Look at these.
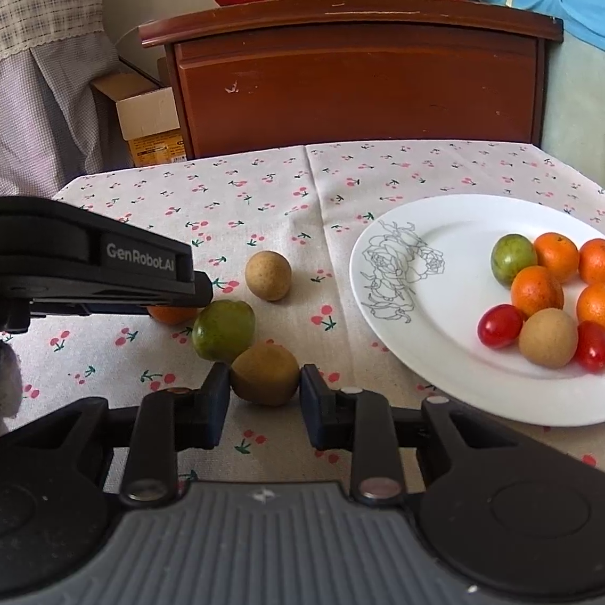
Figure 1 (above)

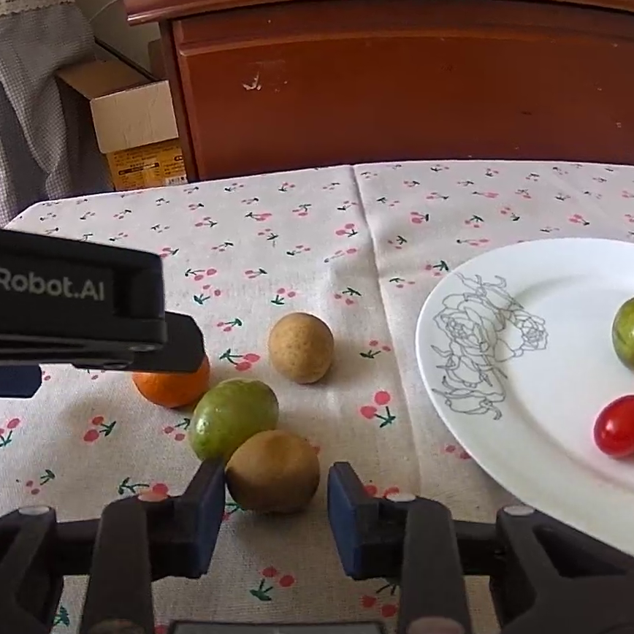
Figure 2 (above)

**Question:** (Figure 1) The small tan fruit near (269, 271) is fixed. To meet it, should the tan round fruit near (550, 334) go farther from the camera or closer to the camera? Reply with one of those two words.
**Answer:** farther

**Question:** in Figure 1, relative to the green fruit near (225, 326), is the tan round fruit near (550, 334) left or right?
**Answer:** right

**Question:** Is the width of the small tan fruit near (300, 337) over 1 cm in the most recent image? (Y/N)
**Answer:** Y.

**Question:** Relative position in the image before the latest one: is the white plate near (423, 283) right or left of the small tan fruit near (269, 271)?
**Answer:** right

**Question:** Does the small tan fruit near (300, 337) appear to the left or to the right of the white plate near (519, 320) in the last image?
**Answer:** left

